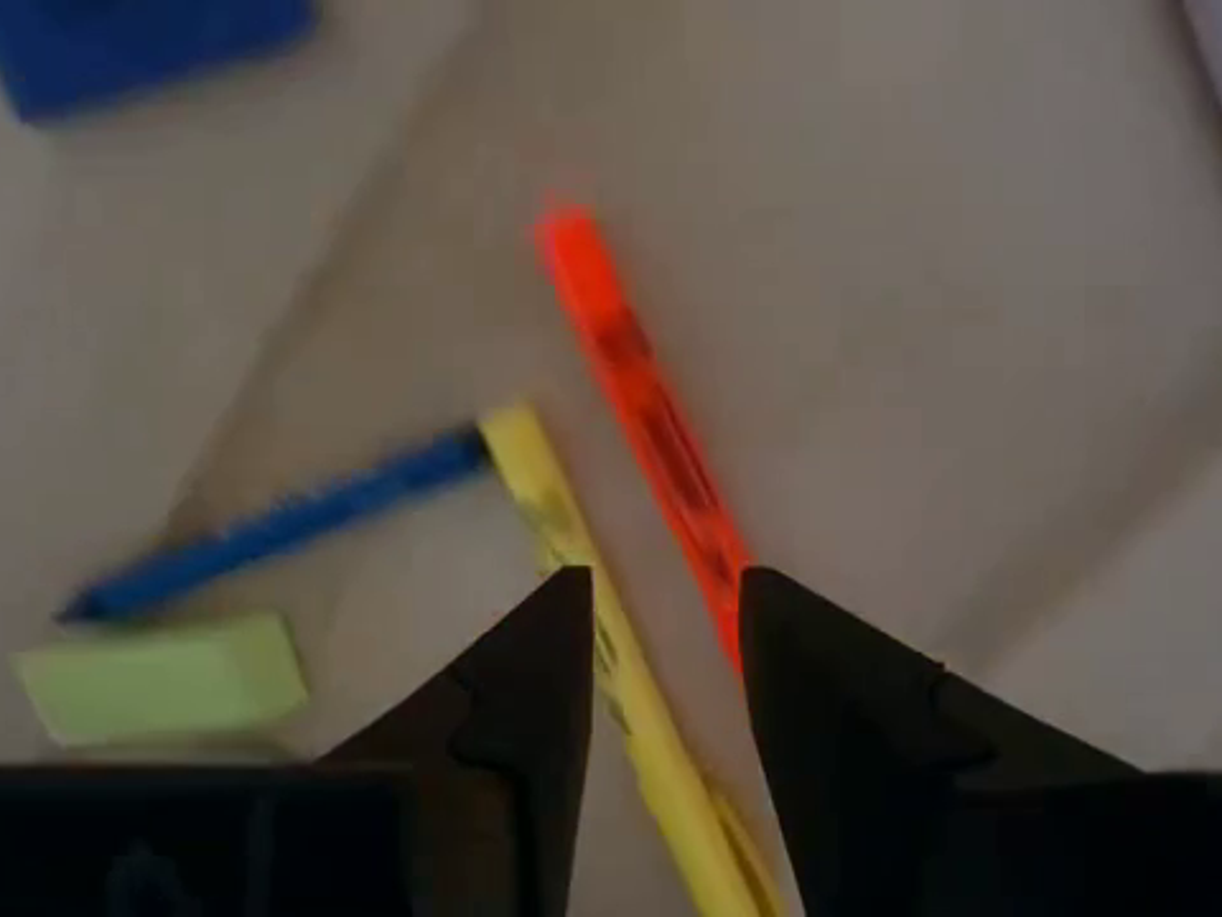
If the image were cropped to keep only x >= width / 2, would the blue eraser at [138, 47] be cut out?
Yes
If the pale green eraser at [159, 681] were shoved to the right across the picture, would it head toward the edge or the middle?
The middle
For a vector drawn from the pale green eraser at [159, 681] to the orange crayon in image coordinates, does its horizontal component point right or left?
Right
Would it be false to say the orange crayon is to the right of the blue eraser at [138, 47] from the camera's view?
No
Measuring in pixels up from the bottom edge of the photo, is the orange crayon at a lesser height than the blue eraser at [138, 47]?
Yes
